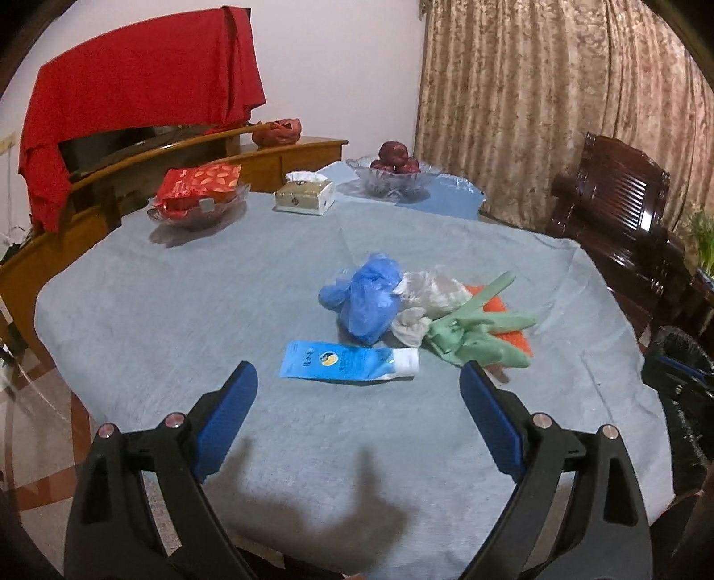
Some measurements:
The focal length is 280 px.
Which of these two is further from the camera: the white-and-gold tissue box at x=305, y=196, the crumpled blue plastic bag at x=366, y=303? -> The white-and-gold tissue box.
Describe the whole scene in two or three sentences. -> A gripper with two dark, blue-padded fingers reaches toward a table covered with a pale cloth. A tube, some crumpled bags and a green glove lie in the middle, with bowls and a tissue box farther back. Behind the table are patterned curtains, a dark wooden chair and something draped in red cloth.
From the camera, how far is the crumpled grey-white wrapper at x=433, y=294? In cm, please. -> 28.3 cm or so.
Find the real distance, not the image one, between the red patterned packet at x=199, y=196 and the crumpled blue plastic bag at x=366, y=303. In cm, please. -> Looks like 40.2 cm.
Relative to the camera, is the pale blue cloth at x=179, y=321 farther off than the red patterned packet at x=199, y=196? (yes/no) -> No
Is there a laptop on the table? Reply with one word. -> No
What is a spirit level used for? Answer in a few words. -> Checking that a surface is level
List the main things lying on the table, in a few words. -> Blue tube, blue bag, white bag, green glove, orange item, tissue box, bowls
